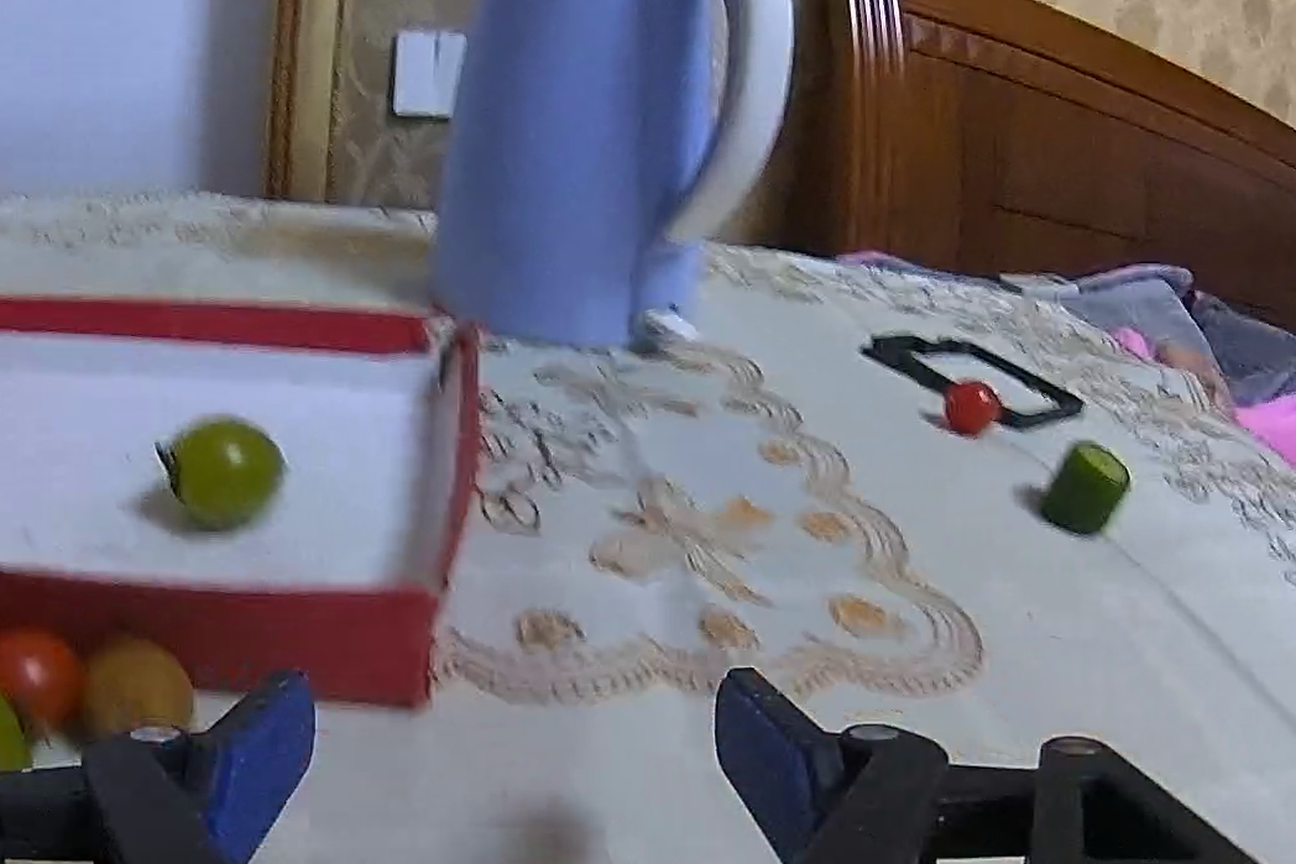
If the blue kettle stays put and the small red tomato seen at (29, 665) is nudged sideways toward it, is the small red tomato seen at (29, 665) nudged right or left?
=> right
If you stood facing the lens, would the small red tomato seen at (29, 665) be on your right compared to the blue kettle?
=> yes
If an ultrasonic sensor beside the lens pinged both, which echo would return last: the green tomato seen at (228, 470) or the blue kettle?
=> the blue kettle
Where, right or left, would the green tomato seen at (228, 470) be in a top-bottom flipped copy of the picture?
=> left
